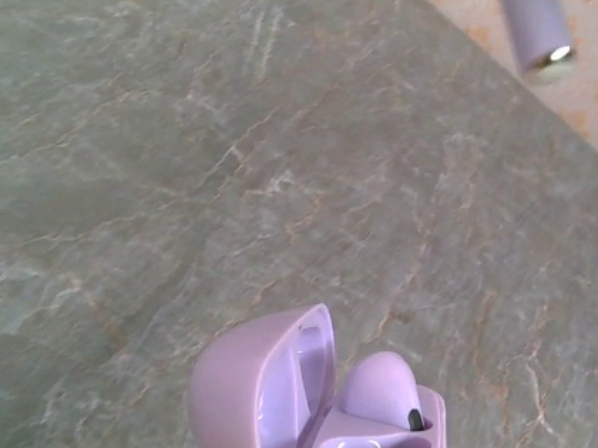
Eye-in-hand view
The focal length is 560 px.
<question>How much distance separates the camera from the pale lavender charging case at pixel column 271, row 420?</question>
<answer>78 millimeters</answer>
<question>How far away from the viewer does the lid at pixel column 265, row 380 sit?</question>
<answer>74 millimeters</answer>
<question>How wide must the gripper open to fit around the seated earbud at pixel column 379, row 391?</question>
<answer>12 millimeters</answer>
